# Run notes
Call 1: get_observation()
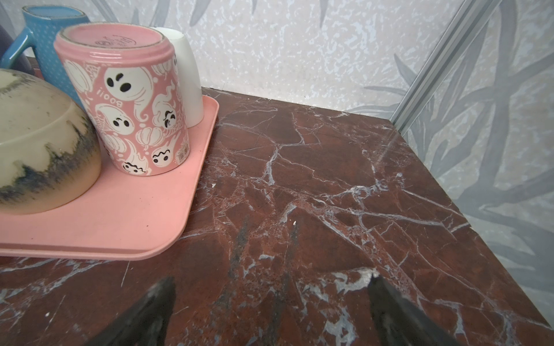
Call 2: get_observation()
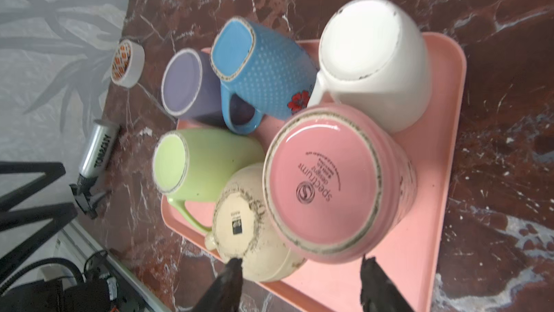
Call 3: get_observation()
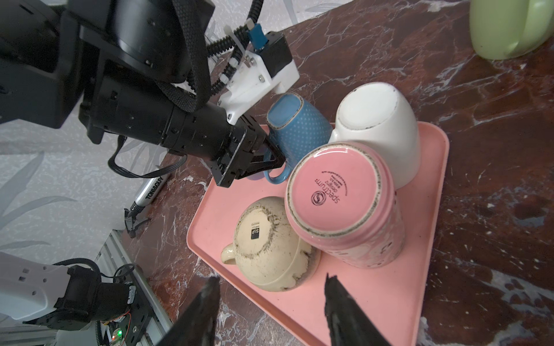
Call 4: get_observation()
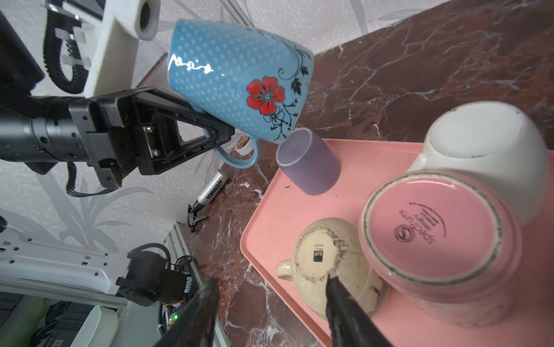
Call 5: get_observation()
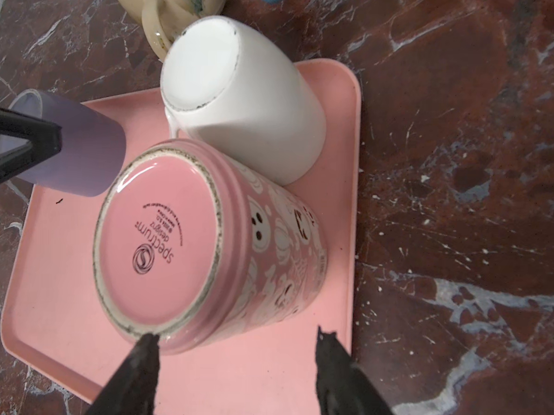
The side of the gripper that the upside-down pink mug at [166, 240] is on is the left.
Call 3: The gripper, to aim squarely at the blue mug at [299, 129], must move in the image up.
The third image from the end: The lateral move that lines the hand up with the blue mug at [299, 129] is 1.5 inches right.
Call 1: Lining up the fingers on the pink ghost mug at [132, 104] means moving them 4.5 inches left and 2.5 inches up.
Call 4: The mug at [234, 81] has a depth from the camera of 5.7 inches.
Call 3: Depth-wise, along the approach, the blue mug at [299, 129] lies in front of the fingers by 6.7 inches.
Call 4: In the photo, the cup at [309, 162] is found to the right of the gripper.
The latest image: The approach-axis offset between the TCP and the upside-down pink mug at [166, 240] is 1.8 inches.
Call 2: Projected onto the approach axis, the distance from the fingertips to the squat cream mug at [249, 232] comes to 2.8 inches.
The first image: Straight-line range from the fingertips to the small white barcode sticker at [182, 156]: 7.4 inches.
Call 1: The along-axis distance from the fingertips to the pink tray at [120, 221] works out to 3.3 inches.
